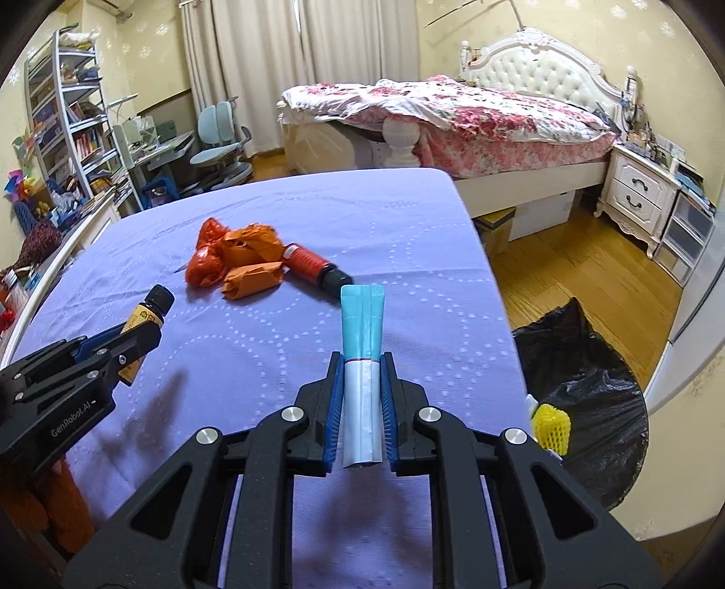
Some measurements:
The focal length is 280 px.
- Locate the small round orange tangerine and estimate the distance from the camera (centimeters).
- I'd need a view that shows the small round orange tangerine, and this one doesn't.
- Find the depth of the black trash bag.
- about 29.8 cm
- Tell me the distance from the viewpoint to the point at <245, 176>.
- about 206.7 cm
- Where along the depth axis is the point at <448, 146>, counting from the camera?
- about 67.2 cm
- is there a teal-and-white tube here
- yep
